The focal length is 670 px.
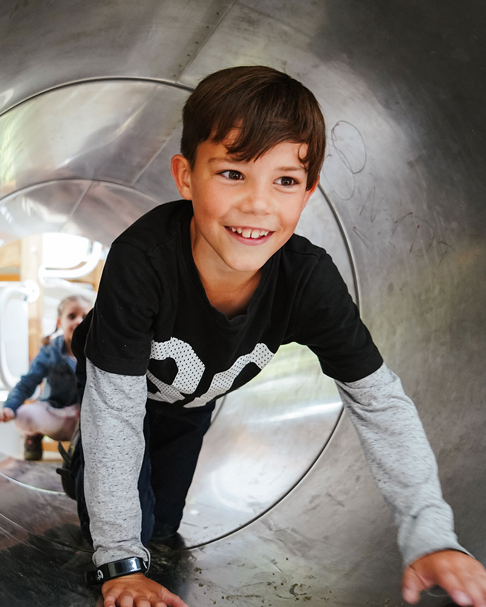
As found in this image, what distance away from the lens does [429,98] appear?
1.17 m

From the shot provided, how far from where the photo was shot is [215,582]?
1134 millimetres

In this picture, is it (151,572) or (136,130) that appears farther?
(136,130)

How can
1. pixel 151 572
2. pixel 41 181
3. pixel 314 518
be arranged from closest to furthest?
pixel 151 572 → pixel 314 518 → pixel 41 181

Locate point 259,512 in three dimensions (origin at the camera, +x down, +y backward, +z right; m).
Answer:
(0.46, -1.47, 0.04)

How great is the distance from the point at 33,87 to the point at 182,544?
95 cm

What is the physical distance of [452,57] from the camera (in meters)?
1.10

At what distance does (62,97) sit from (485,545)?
116 centimetres

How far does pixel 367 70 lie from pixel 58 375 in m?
1.25

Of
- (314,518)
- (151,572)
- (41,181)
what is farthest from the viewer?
(41,181)

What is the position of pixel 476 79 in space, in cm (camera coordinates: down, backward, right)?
(-36, -109, 38)

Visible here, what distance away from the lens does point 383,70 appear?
1209 mm

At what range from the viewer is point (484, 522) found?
109 cm

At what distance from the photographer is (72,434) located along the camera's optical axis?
1936mm

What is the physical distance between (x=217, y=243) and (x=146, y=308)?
13 centimetres

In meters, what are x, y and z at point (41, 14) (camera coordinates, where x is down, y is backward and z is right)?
(-0.46, -1.08, -0.32)

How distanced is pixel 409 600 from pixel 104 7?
105 centimetres

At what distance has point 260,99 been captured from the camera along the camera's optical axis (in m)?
0.88

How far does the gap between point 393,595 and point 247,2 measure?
1065 mm

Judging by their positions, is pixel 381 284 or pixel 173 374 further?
pixel 381 284

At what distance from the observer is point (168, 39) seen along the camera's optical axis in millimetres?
1306

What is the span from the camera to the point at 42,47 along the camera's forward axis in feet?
3.80

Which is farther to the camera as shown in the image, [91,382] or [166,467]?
[166,467]
